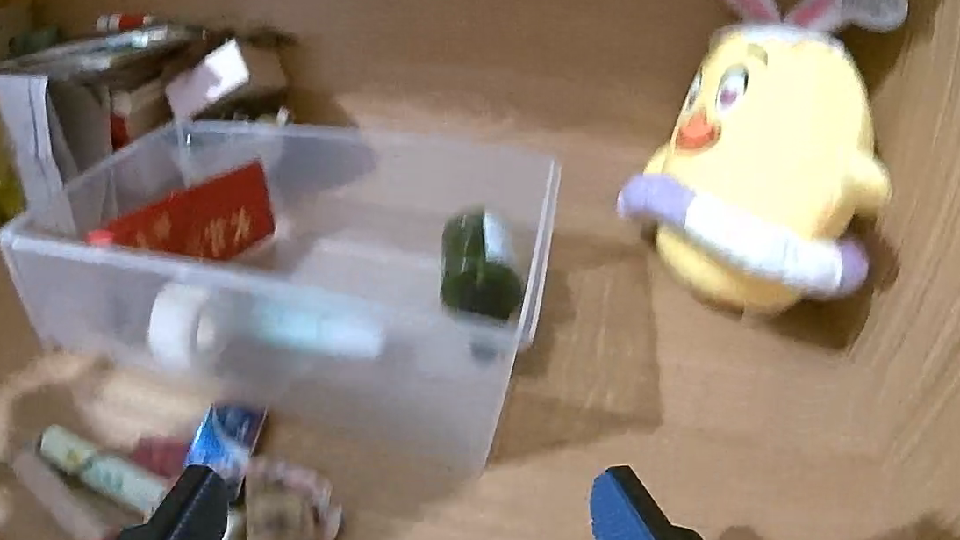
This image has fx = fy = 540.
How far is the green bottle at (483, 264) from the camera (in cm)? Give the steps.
True size ≈ 3.6 cm
Opposite edges: (442, 263), (515, 265)
Size in pixels = √((515 - 442)² + (265 - 263)²) = 73 px
Distance = focal length · true size / size in pixels = 540 · 3.6 / 73 = 26.6 cm
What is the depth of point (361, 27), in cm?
37.3
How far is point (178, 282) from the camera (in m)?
0.196
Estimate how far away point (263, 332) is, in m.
0.199
